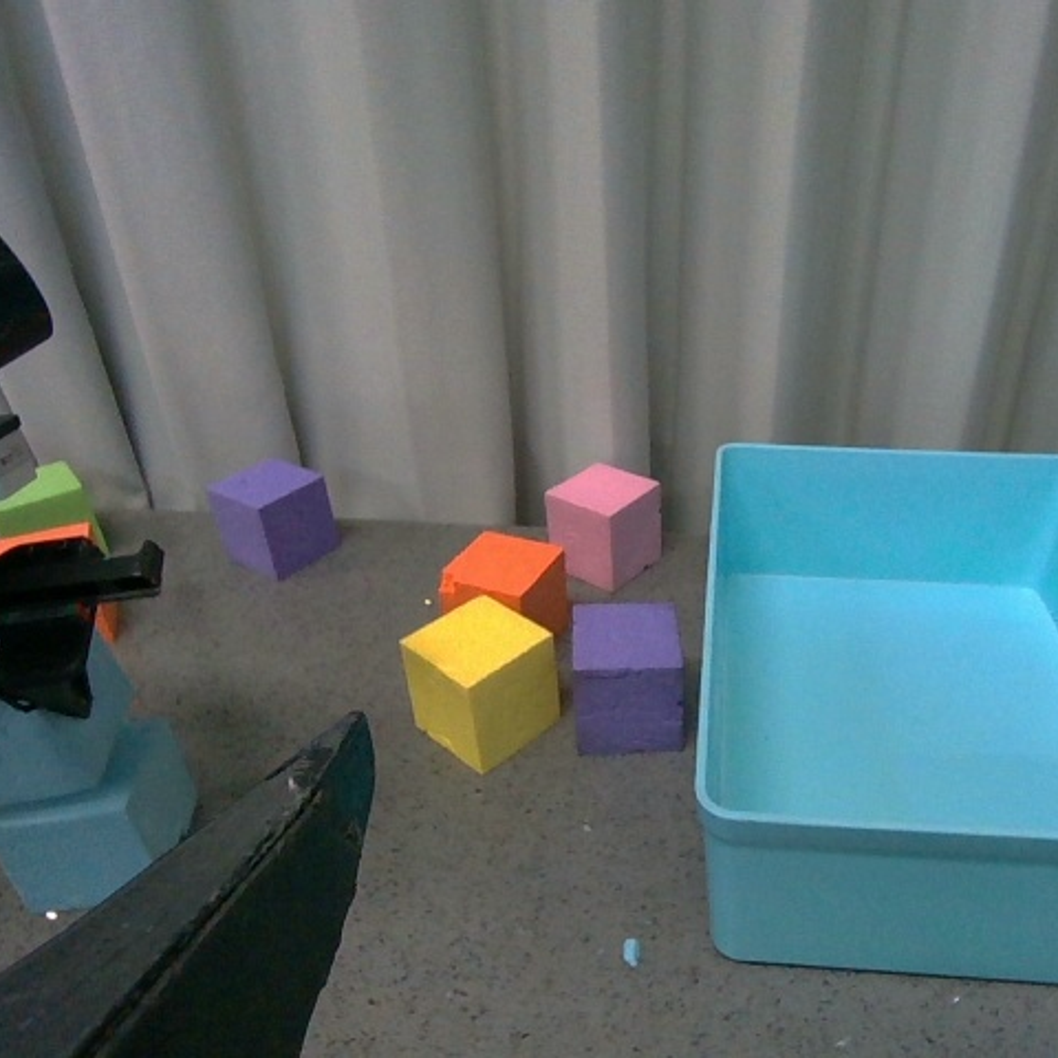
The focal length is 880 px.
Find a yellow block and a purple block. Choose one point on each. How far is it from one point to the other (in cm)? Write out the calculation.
Yellow block: at (479, 666), depth ≈ 45.1 cm
Purple block: at (627, 651), depth ≈ 46.5 cm
Offset in the image plane ≈ 7.6 cm
Depth offset = 46.5 - 45.1 = 1.4 cm
Distance = √(offset in the image plane² + depth offset²) = √(7.6² + 1.4²) = 7.7 cm
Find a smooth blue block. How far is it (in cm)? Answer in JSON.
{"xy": [67, 849], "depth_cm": 38.0}
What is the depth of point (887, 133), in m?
0.599
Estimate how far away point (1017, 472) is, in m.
0.588
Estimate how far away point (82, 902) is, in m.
0.400
